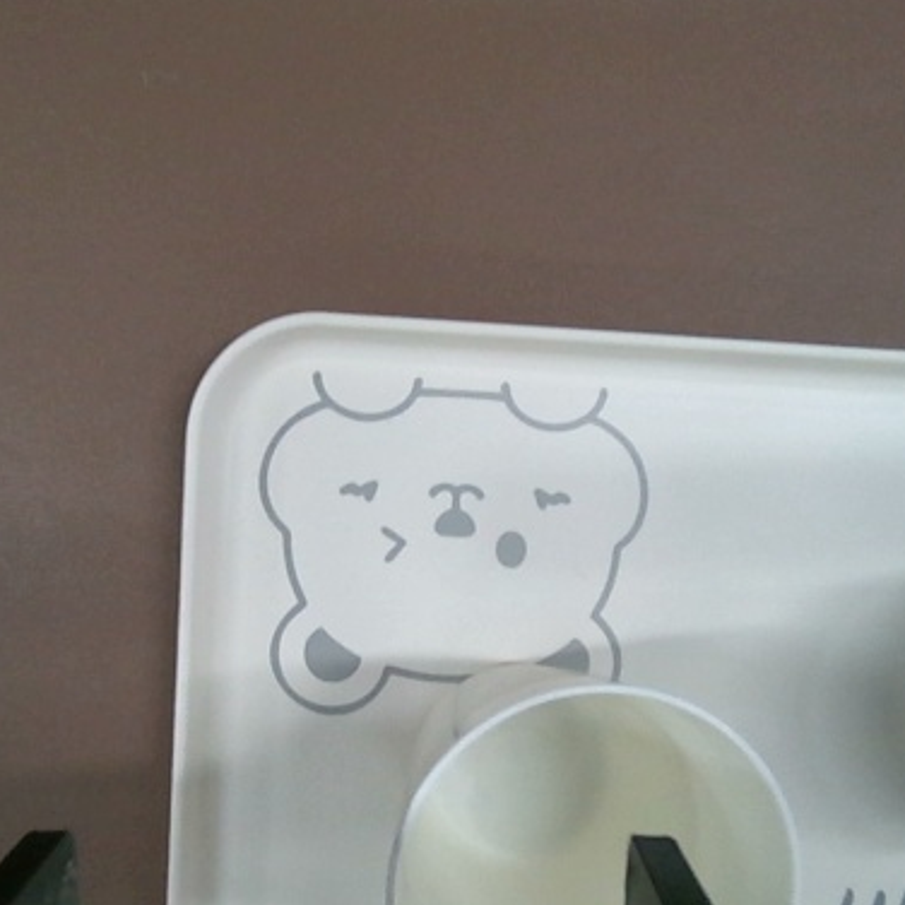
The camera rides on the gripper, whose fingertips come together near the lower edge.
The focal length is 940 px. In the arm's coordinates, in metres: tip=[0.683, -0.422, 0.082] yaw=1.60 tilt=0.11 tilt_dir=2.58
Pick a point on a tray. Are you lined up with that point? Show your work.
Tray: pixel (790, 535)
Spot straight below the gripper: (352, 766)
Error right in the image ≈ 0.121 m
Error up in the image ≈ 0.059 m
Image right, in the arm's axes = (cos(yaw), sin(yaw)) = (cos(1.60), sin(1.60)) = (-0.029, 1.000)
Image up, in the arm's axes = (-sin(yaw), cos(yaw)) = (-1.000, -0.029)
Move = error right * image right + error up * image up = 0.121 * (-0.029, 1.000) + 0.059 * (-1.000, -0.029) = (-0.063, 0.119) m
New position = tip + move = (0.683, -0.422) + (-0.063, 0.119) = (0.620, -0.303) m
Length of the move = sqrt((-0.063)^2 + 0.119^2) = 0.135 m
Lined up (within 0.02 m)? 0.135 >= 0.02, so no
